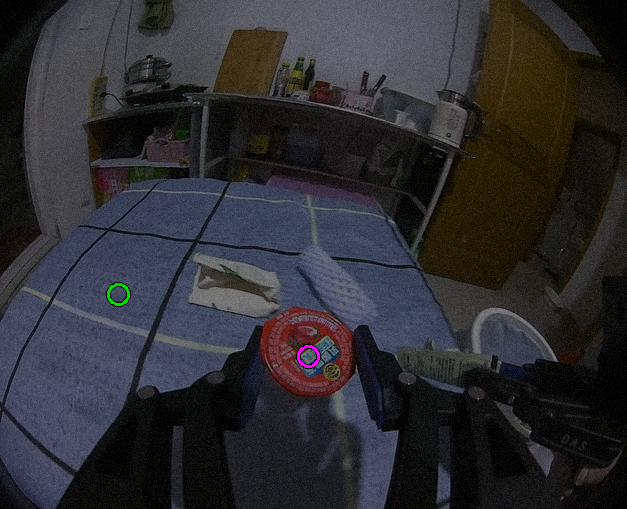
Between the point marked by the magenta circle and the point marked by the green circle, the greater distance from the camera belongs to the point marked by the green circle.
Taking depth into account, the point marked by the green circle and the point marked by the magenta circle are 9.0 inches apart.
